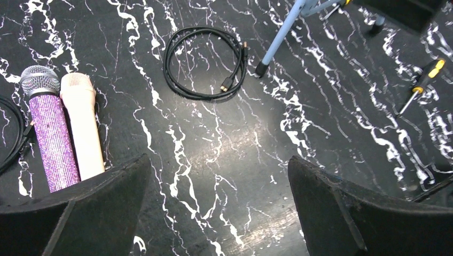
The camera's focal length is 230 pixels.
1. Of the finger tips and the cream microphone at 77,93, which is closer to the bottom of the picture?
The finger tips are nearer the bottom of the picture than the cream microphone at 77,93.
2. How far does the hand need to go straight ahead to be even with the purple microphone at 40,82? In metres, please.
Around 0.19 metres to go.
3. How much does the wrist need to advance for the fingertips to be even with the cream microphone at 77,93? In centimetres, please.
18 centimetres or so.
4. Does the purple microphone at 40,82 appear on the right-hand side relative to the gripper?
Nope
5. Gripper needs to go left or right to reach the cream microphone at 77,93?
Left.
